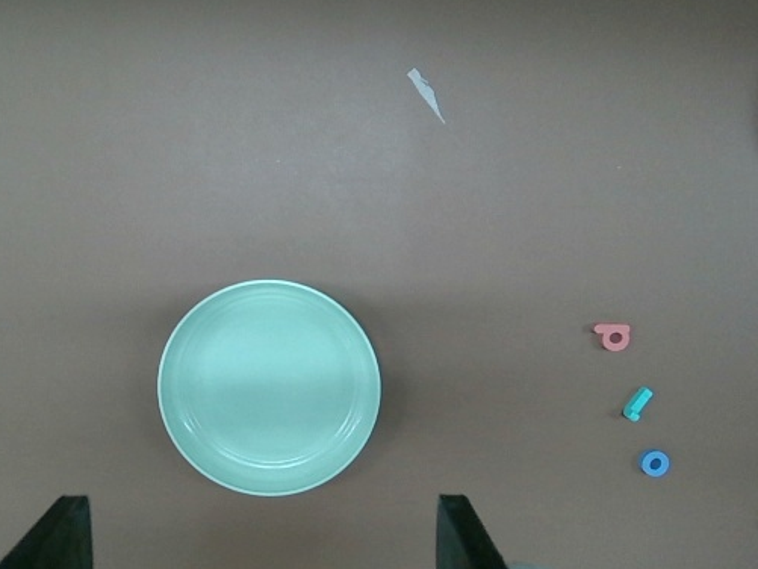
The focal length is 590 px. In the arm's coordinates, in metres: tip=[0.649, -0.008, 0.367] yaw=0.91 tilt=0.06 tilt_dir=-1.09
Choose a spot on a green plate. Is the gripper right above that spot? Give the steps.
Green plate: pixel (270, 386)
Spot straight below the gripper: (301, 298)
Offset right in the image: about -0.032 m
Offset up in the image: about -0.083 m
Image right, in the arm's axes = (cos(yaw), sin(yaw)) = (cos(0.91), sin(0.91)) = (0.614, 0.790)
Image up, in the arm's axes = (-sin(yaw), cos(yaw)) = (-0.790, 0.614)
Move = offset right * image right + offset up * image up = -0.032 * (0.614, 0.790) + (-0.083) * (-0.790, 0.614) = (0.046, -0.076) m
Target = tip + move = (0.649, -0.008) + (0.046, -0.076) = (0.695, -0.084) m
Length of the move = sqrt(0.046^2 + (-0.076)^2) = 0.089 m
Lined up (within 0.02 m)? 0.089 >= 0.02, so no
